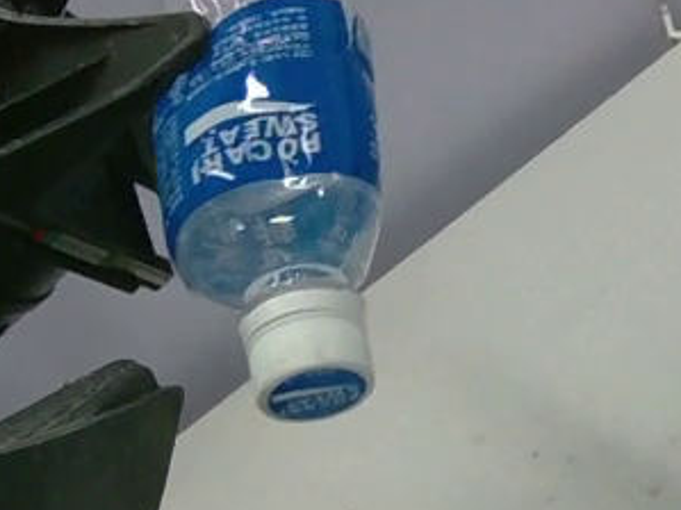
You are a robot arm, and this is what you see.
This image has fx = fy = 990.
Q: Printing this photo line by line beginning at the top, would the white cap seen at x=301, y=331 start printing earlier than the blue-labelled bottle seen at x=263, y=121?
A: no
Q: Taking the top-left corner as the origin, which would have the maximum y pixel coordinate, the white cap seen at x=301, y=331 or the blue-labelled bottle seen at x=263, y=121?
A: the white cap
